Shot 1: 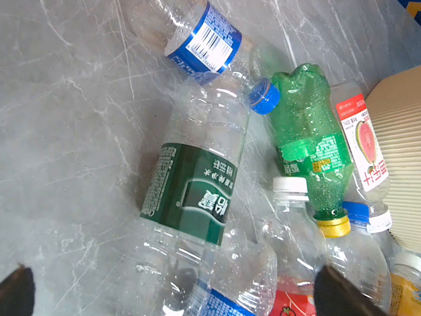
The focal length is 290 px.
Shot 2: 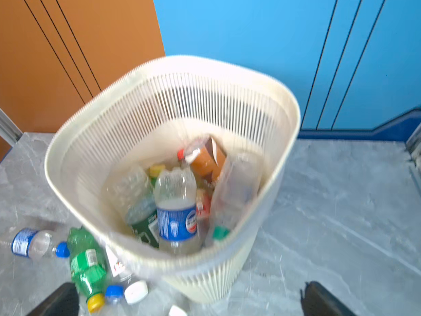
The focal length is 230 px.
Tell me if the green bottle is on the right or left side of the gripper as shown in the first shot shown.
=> right
